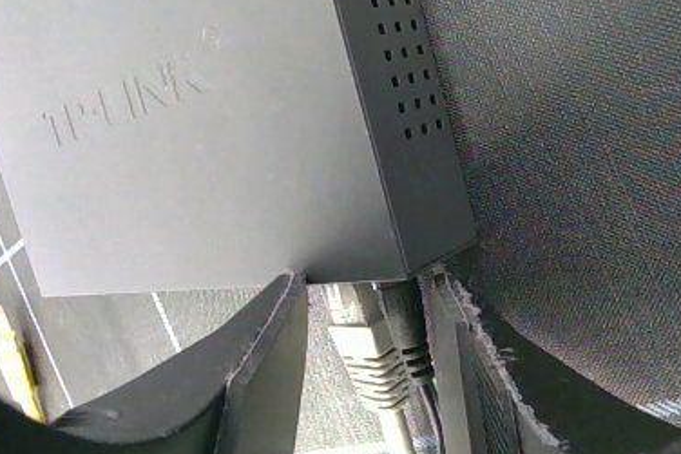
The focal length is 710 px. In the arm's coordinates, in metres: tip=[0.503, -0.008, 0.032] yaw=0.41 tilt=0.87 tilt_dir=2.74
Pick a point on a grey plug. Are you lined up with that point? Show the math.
Grey plug: pixel (381, 349)
Where the gripper would land if it went straight down: (369, 294)
Offset right in the picture ≈ 0.004 m
Offset up in the picture ≈ -0.011 m
Picture right, in the arm's axes = (cos(yaw), sin(yaw)) = (cos(0.41), sin(0.41)) = (0.917, 0.399)
Picture up, in the arm's axes = (-sin(yaw), cos(yaw)) = (-0.399, 0.917)
Move = offset right × picture right + offset up × picture up = 0.004 × (0.917, 0.399) + (-0.011) × (-0.399, 0.917) = (0.008, -0.008) m
Target = tip + move = (0.503, -0.008) + (0.008, -0.008) = (0.511, -0.016) m
Distance to move = √(0.008² + (-0.008)²) = 0.011 m
Lined up (within 0.02 m)? 0.011 < 0.02, so yes
